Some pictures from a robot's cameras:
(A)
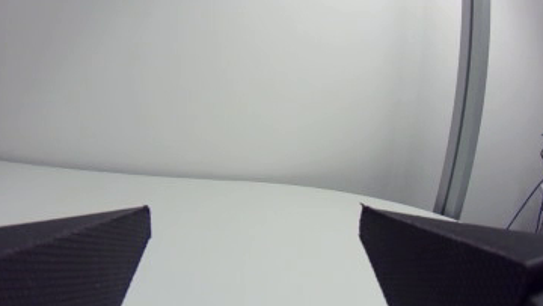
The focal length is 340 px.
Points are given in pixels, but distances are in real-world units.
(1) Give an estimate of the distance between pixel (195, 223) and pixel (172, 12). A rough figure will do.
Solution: 46 cm.
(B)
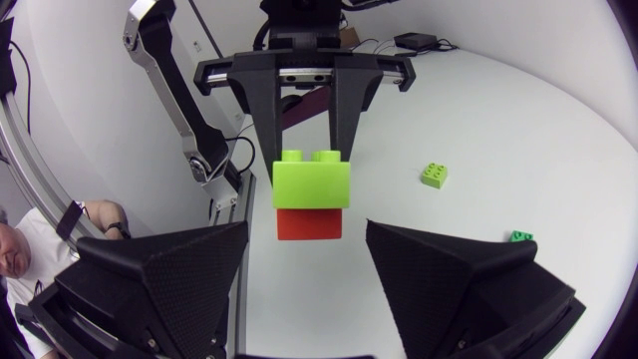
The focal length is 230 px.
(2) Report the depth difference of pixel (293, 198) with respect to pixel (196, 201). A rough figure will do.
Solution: -165 cm.
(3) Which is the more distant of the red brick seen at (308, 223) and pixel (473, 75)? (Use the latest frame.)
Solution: Pixel (473, 75).
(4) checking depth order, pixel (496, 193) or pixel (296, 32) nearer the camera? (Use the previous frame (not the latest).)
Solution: Pixel (296, 32).
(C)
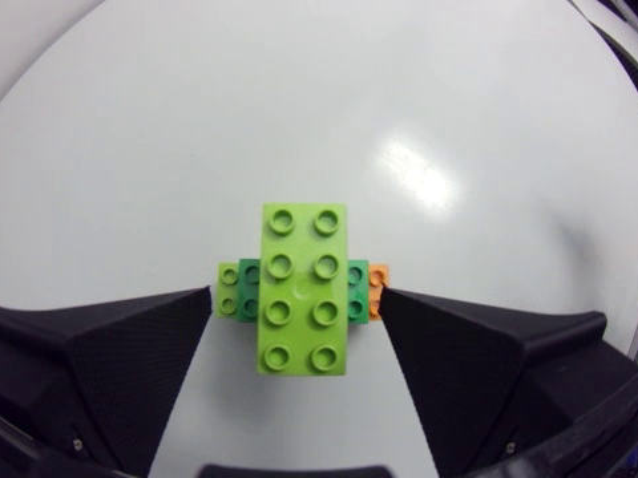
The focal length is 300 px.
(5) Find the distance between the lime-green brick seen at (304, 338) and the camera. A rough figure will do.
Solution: 10 cm.
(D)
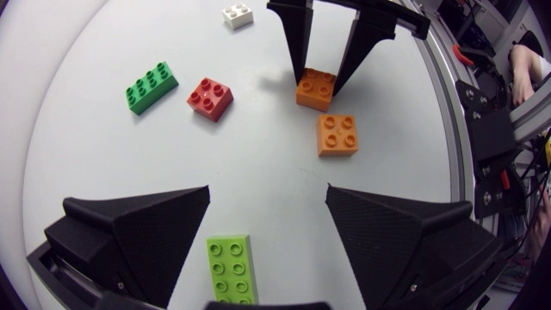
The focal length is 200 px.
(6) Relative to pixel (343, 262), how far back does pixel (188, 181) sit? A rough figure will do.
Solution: 3 cm.
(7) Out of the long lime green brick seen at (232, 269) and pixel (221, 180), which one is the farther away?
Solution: Pixel (221, 180).
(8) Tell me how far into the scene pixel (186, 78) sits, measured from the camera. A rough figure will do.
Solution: 21 cm.
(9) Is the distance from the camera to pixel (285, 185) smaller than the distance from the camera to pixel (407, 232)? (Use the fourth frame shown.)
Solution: No.
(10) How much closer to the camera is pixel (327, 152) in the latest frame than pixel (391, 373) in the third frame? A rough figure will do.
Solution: 3 cm.
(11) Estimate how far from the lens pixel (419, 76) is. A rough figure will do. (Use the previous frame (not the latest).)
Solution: 24 cm.
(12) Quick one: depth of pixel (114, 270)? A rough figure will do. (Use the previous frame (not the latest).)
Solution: 19 cm.
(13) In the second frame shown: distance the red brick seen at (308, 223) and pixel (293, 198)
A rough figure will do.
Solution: 2 cm.
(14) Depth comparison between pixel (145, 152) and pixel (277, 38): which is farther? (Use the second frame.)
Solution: Pixel (145, 152).
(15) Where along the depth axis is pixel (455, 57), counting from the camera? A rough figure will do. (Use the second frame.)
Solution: 64 cm.
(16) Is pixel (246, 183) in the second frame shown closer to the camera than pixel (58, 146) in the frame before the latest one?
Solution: No.
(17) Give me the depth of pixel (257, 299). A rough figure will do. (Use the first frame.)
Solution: 37 cm.
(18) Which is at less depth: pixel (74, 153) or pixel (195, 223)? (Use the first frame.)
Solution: Pixel (195, 223).
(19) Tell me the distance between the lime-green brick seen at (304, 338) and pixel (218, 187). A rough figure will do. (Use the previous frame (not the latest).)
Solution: 15 cm.
